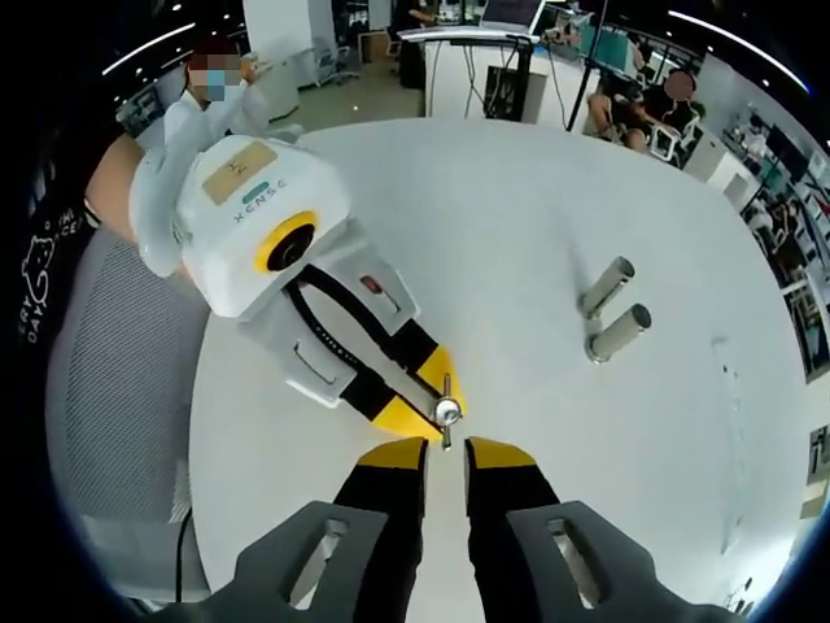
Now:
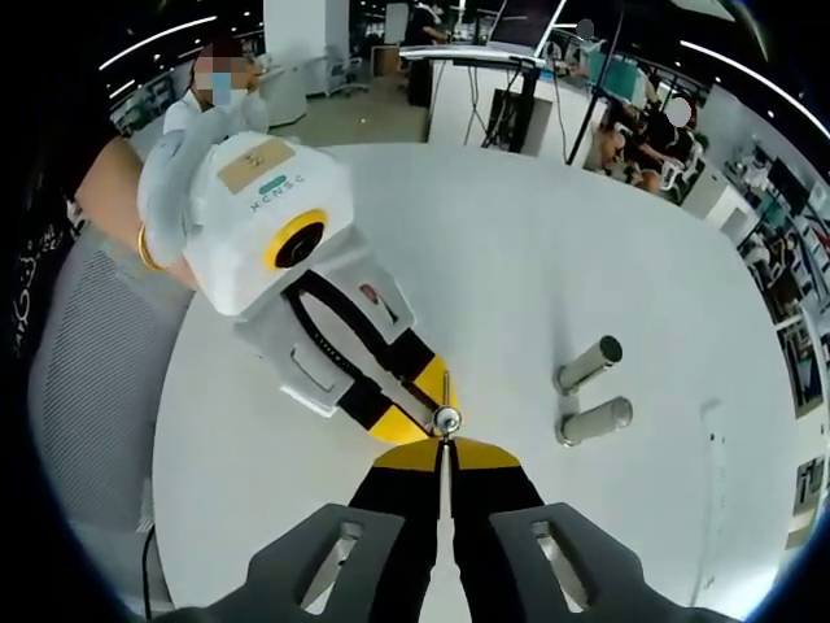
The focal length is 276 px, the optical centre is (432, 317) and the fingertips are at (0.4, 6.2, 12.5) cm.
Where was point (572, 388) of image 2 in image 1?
[594, 312]
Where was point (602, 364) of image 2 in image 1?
[619, 280]
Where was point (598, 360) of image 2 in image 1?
[615, 278]
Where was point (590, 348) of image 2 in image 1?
[605, 271]
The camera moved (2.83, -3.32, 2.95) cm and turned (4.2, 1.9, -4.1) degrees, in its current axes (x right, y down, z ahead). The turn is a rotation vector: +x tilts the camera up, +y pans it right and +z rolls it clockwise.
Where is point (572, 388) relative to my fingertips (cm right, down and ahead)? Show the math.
In image 1: (594, 312)
Lens distortion: too large to triangulate
Depth by eye ≈ 18.6 cm
Right of the camera ≈ 10.7 cm
Down from the camera ≈ 5.4 cm
From the fingertips = (right, down, depth) - fingertips = (10.7, 5.4, 18.6) - (0.4, 6.2, 12.5) = (10.3, -0.8, 6.1) cm
Would the fingertips close on that exact spot? no
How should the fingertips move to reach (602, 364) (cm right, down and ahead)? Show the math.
In image 1: (619, 280)
Lens distortion: too large to triangulate
Depth by eye ≈ 14.8 cm
Right of the camera ≈ 10.7 cm
Down from the camera ≈ 2.9 cm
From the fingertips = (right, down, depth) - fingertips = (10.7, 2.9, 14.8) - (0.4, 6.2, 12.5) = (10.3, -3.3, 2.3) cm
Would the fingertips close on that exact spot? no
